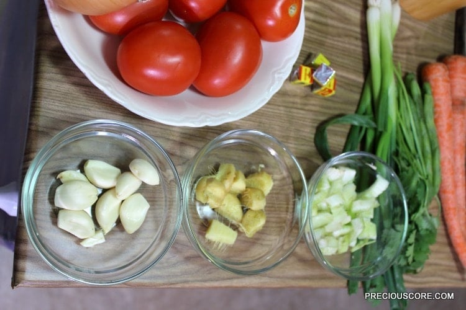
Q1. distance the peeled garlic clove seen at <107, 210> and the glass bowl seen at <117, 242>
A1. Estimated: 3.1 cm.

Q2. How distant is the red tomato seen at <227, 54> from the chopped ginger piece seen at <220, 233>?
A2. I'd say 13.9 cm.

Q3. Checking: how far is the bowl rim seen at <33, 186> from my camera right now?
A3. Looks like 44.3 cm.

Q4. distance the spot at <439, 68> and the bowl rim seen at <33, 186>
A4. Roughly 38.7 cm.

Q5. What's the camera depth reading for the chopped ginger piece seen at <220, 233>?
A5. Close to 50.2 cm.

Q6. Which of the spot at <439, 68> and the spot at <247, 51> is the camera farther from?
A6. My answer is the spot at <439, 68>.

Q7. depth from camera for the red tomato seen at <227, 54>
A7. Approximately 45.4 cm.

Q8. Give the depth of the peeled garlic clove seen at <107, 210> relative to the camera.
A8. 45.6 cm or so.

